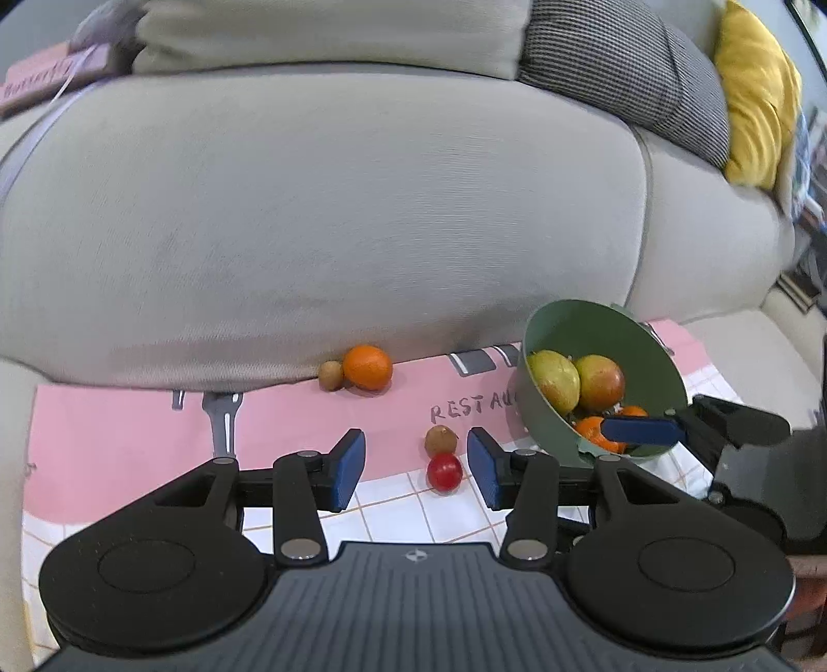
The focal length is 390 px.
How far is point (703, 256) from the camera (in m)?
0.531
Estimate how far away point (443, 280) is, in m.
0.354
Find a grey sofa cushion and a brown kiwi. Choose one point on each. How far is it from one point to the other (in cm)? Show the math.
Grey sofa cushion: at (336, 207), depth ≈ 28.2 cm
Brown kiwi: at (441, 440), depth ≈ 29.7 cm
Difference across the image ≈ 19.5 cm
Depth difference = 29.7 − 28.2 = 1.5 cm
Distance = √(difference across the image² + depth difference²) = √(19.5² + 1.5²) = 19.6 cm
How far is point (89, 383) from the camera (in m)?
0.266
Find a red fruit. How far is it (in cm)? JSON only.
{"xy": [445, 472], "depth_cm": 27.4}
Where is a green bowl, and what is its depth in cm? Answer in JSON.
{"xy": [548, 321], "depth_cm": 38.1}
